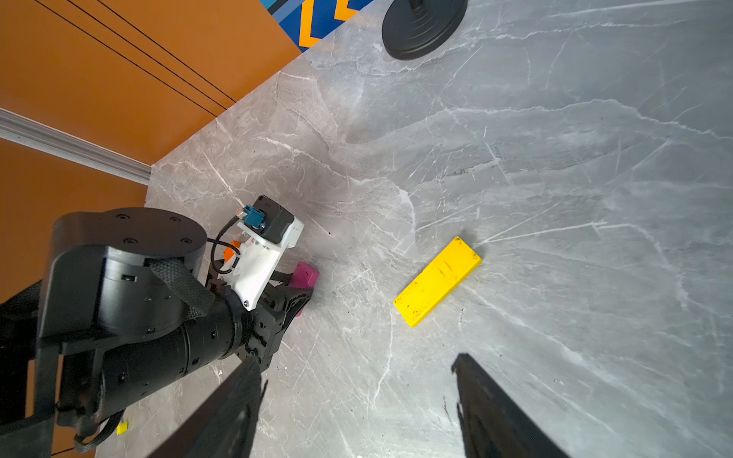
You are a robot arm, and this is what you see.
| the yellow block end-to-end length | 90 millimeters. |
